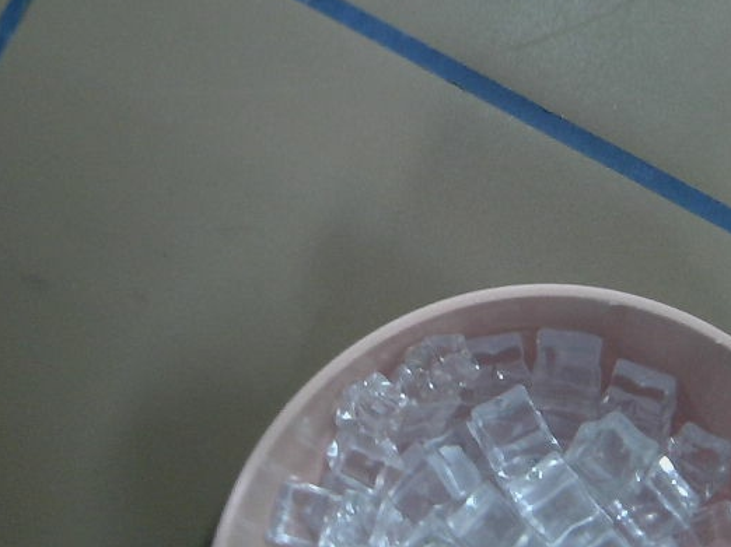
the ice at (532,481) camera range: 22.6 centimeters
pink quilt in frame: no
